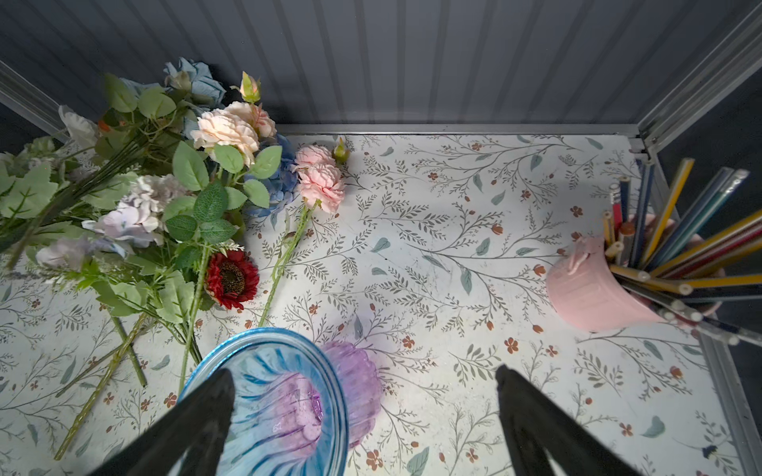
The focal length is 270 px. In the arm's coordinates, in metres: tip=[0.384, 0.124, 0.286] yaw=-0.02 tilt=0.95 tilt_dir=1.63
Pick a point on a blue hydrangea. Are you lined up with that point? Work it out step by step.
Blue hydrangea: at (281, 184)
Going straight down, the gripper lands at: (389, 379)
Gap right in the image: about -0.156 m
Gap up in the image: about 0.262 m
Image right, in the arm's axes = (cos(yaw), sin(yaw)) = (cos(-0.02), sin(-0.02)) = (1.000, -0.020)
Image up, in the arm's axes = (-sin(yaw), cos(yaw)) = (0.020, 1.000)
Move = gap right * image right + gap up * image up = -0.156 * (1.000, -0.020) + 0.262 * (0.020, 1.000) = (-0.151, 0.265) m
Goal = tip + move = (0.384, 0.124) + (-0.151, 0.265) = (0.233, 0.389) m
Length of the move = sqrt((-0.151)^2 + 0.265^2) = 0.305 m
Lined up (within 0.02 m)? 0.305 >= 0.02, so no
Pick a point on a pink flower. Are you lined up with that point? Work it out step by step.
Pink flower: at (321, 184)
Going straight down, the gripper lands at: (389, 379)
Gap right in the image: about -0.081 m
Gap up in the image: about 0.229 m
Image right, in the arm's axes = (cos(yaw), sin(yaw)) = (cos(-0.02), sin(-0.02)) = (1.000, -0.020)
Image up, in the arm's axes = (-sin(yaw), cos(yaw)) = (0.020, 1.000)
Move = gap right * image right + gap up * image up = -0.081 * (1.000, -0.020) + 0.229 * (0.020, 1.000) = (-0.076, 0.231) m
Goal = tip + move = (0.384, 0.124) + (-0.076, 0.231) = (0.308, 0.355) m
Length of the move = sqrt((-0.076)^2 + 0.231^2) = 0.243 m
Lined up (within 0.02 m)? 0.243 >= 0.02, so no
